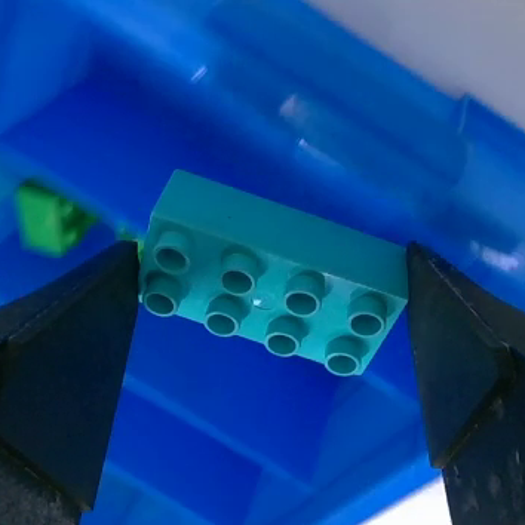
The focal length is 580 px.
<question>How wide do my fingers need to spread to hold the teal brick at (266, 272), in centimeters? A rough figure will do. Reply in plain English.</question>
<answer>To grasp the teal brick at (266, 272), the gripper must open about 4 centimeters.</answer>
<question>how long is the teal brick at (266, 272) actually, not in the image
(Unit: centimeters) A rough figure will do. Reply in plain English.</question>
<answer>Judging from the image, the teal brick at (266, 272) is about 6 centimeters long.</answer>
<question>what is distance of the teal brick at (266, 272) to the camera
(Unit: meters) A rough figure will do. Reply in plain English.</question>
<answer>The distance between the lens and the teal brick at (266, 272) is 0.13 meters.</answer>
